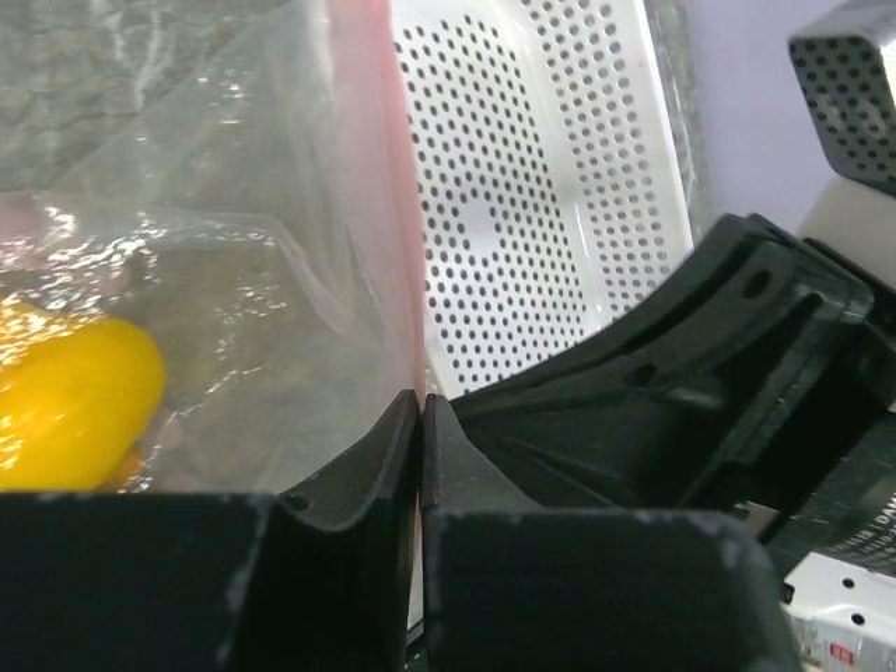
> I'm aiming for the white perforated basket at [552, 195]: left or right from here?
right
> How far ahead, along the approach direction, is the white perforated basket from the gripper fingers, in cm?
28.1
